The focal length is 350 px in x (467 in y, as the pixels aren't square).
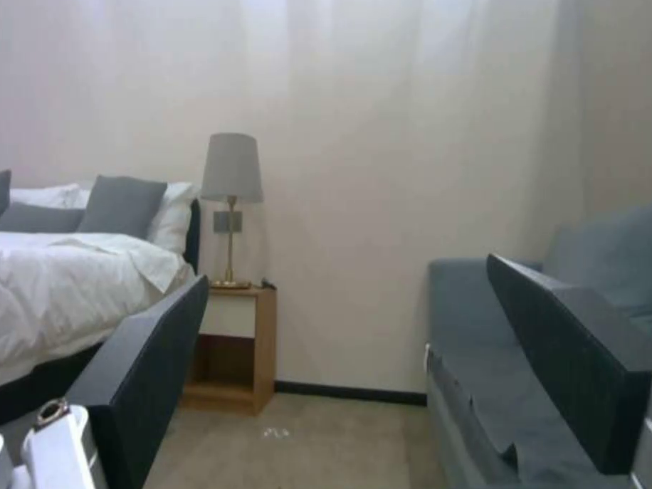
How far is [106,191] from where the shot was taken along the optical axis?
1786mm

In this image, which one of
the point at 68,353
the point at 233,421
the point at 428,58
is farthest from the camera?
the point at 428,58

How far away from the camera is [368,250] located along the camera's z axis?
1942 mm

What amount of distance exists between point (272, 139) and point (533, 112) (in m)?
1.41

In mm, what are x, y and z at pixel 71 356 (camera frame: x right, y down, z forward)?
(-847, 281, 1147)

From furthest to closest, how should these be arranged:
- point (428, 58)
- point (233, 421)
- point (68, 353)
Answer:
point (428, 58)
point (233, 421)
point (68, 353)

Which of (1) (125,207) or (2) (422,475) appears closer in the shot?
(2) (422,475)

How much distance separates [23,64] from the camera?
87.68 inches

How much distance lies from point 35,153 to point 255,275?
5.298ft

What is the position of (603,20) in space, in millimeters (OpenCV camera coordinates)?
(1267, -767, 1591)

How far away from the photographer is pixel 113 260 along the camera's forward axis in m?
1.36

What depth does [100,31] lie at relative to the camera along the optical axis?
2.15 m

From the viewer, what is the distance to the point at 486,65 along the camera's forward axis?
185.5 cm

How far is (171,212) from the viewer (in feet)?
6.24

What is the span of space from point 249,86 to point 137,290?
109.3 cm

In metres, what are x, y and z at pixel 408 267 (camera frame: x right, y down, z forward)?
(0.447, 0.095, 1.907)

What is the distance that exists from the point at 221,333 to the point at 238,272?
409 mm

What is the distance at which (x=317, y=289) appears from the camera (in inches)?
77.71

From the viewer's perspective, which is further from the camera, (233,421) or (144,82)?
(144,82)

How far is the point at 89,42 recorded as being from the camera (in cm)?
216.2

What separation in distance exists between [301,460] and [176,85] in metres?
1.75

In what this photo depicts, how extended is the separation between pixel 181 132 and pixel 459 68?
1.63 metres
